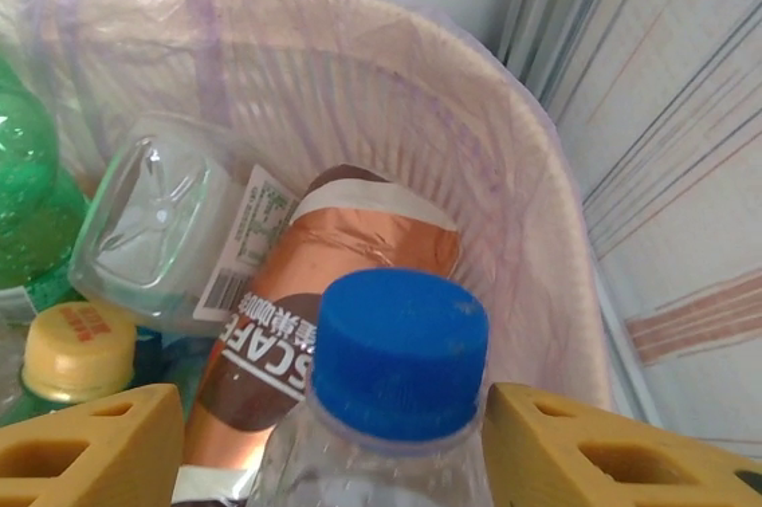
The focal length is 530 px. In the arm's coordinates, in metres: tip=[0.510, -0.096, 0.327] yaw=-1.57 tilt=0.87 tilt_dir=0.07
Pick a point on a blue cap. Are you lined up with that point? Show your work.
Blue cap: pixel (403, 334)
Going straight down, the gripper lands at: (333, 408)
Error right in the picture ≈ 0.012 m
Error up in the picture ≈ 0.009 m
Picture right, in the arm's axes = (cos(yaw), sin(yaw)) = (cos(-1.57), sin(-1.57)) = (0.001, -1.000)
Picture up, in the arm's axes = (-sin(yaw), cos(yaw)) = (1.000, 0.001)
Move = error right × picture right + error up × picture up = 0.012 × (0.001, -1.000) + 0.009 × (1.000, 0.001) = (0.009, -0.012) m
Goal = tip + move = (0.510, -0.096) + (0.009, -0.012) = (0.519, -0.108) m
Distance to move = √(0.009² + (-0.012)²) = 0.015 m
Lined up (within 0.02 m)? 0.015 < 0.02, so yes
